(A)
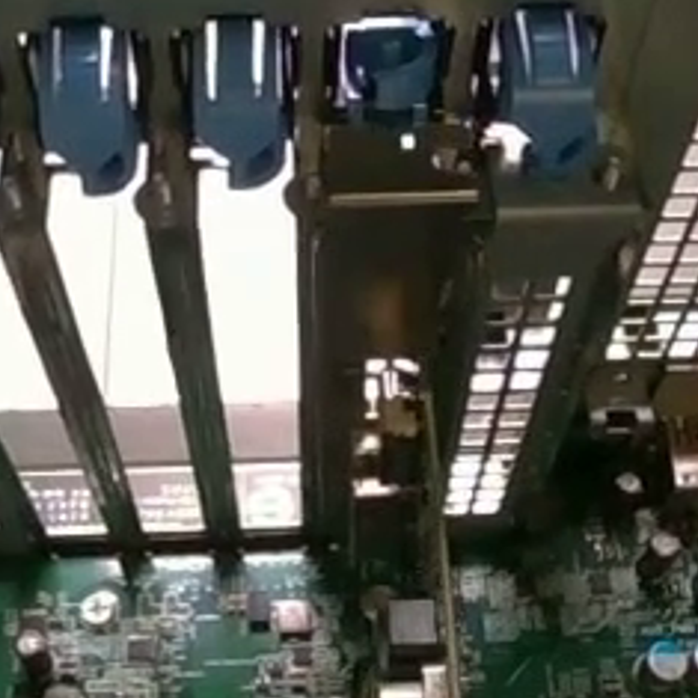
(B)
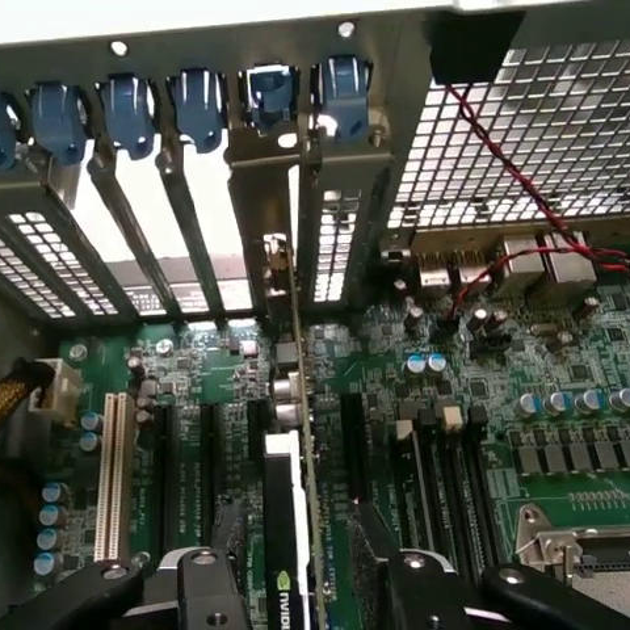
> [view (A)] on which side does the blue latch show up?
right
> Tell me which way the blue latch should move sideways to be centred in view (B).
right
